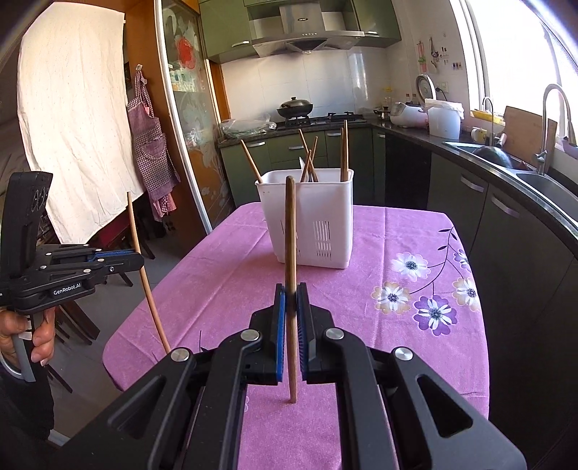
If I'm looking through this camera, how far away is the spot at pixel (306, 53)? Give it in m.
About 1.535 metres

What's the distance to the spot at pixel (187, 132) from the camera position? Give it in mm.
About 1240 millimetres

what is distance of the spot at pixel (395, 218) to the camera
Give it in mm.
About 468 millimetres

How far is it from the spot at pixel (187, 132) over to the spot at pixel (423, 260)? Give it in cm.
About 146.9 centimetres

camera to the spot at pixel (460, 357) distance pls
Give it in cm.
About 18.5 centimetres

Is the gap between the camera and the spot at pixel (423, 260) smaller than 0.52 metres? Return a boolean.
True

